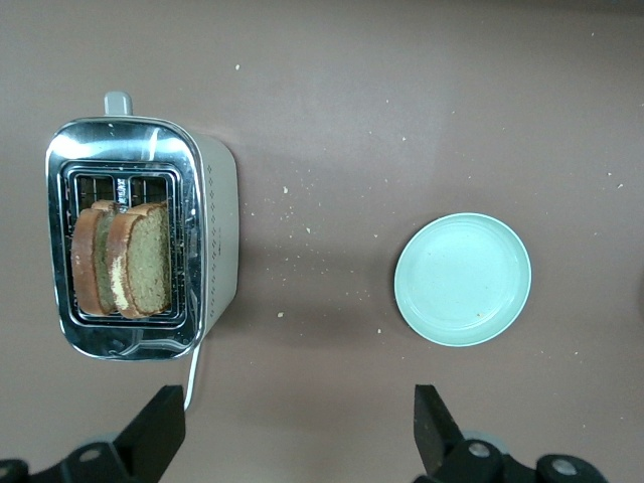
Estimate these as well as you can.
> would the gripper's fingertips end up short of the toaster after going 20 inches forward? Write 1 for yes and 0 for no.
0
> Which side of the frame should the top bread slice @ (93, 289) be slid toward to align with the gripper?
right
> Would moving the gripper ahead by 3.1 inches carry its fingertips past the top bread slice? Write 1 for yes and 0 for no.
0
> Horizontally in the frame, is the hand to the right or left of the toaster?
right
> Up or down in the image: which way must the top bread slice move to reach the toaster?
up
